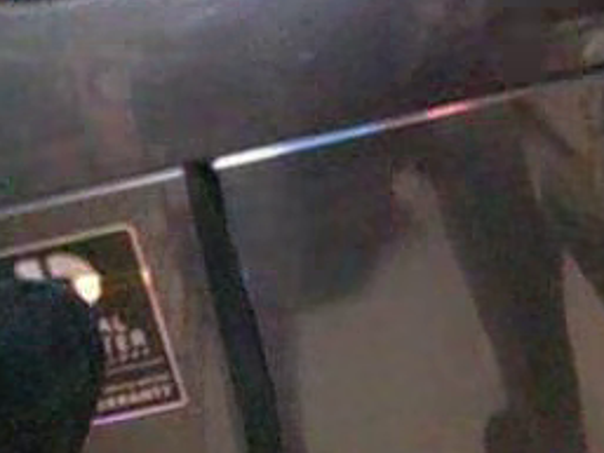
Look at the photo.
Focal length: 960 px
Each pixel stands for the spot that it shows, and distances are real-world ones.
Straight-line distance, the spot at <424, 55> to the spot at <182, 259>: 8.7 centimetres.
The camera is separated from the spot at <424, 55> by 25.7 centimetres.
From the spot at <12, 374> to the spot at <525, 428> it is 26.8 centimetres.
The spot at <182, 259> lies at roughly 26.9 centimetres from the camera.
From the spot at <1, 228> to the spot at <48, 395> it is 18.0 centimetres.
